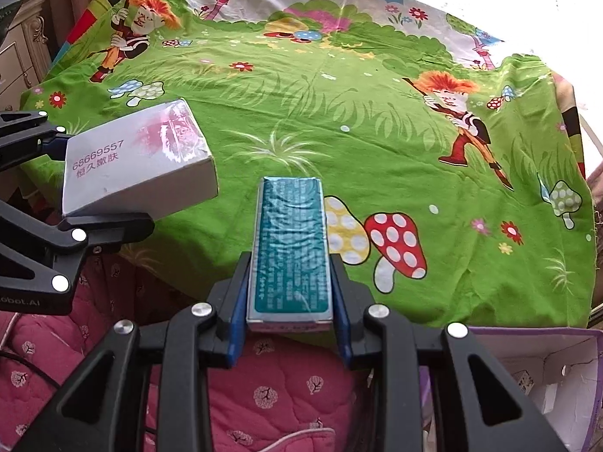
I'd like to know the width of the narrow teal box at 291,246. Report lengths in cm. 3.0 cm.
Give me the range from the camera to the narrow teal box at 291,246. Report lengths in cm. 10.3 cm.
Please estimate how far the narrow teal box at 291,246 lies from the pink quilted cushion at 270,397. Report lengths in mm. 144 mm.
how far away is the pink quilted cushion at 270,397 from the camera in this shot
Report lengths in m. 0.156 m.
